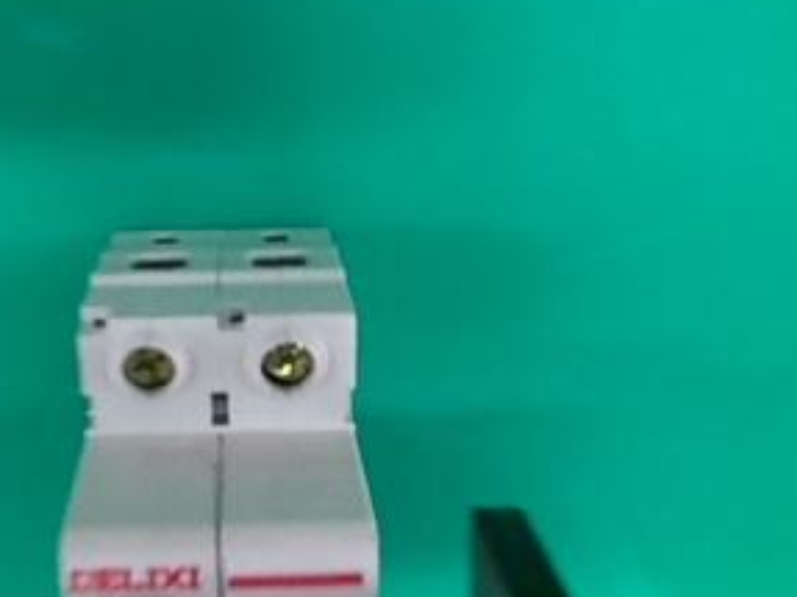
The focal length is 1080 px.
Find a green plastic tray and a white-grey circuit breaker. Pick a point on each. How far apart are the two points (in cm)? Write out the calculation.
Green plastic tray: at (684, 31), depth ~ 16.9 cm
White-grey circuit breaker: at (220, 545), depth ~ 12.2 cm
Offset in the image plane ~ 9.6 cm
Depth offset = 16.9 - 12.2 = 4.7 cm
Straight-line distance = sqrt(offset in the image plane**2 + depth offset**2) = sqrt(9.6**2 + 4.7**2) = 10.7 cm
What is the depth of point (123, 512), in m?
0.13
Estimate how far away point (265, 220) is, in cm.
17.7
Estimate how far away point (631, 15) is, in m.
0.17
